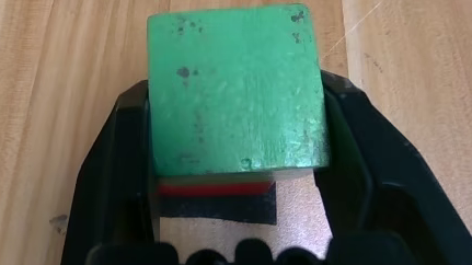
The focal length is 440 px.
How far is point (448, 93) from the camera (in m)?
0.181
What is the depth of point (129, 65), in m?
0.194
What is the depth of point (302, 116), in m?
0.097
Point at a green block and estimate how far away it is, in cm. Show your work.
Position in the image: (239, 90)
Edges: (148, 96), (321, 85)
Size in the image = √((321 − 148)² + (96 − 85)²) = 173 px
Actual size ≈ 4.0 cm
Depth = focal length × actual size ÷ size in the image = 440 × 4.0 ÷ 173 = 10.2 cm
